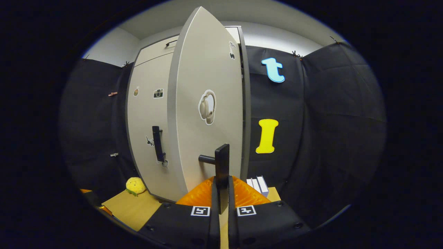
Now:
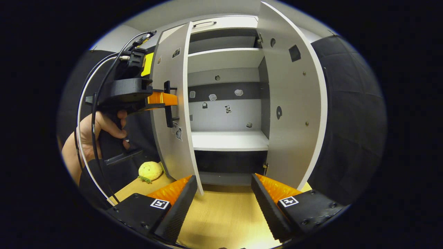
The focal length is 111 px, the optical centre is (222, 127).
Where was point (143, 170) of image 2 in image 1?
[130, 184]
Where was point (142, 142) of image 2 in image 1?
[128, 157]
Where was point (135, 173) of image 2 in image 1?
[124, 184]
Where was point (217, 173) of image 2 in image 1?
hidden
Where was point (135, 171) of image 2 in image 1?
[124, 182]
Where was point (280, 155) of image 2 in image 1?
hidden
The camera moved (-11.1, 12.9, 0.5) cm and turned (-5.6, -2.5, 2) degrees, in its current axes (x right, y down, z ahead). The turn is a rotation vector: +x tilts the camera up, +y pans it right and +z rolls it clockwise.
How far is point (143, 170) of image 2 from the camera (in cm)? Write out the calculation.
Match in image 1: (130, 184)
Lens distortion: too large to triangulate
Estimated depth ≈ 54.3 cm
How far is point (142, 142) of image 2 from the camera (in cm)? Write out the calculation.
Match in image 1: (128, 157)
Lens distortion: too large to triangulate
Estimated depth ≈ 79.8 cm
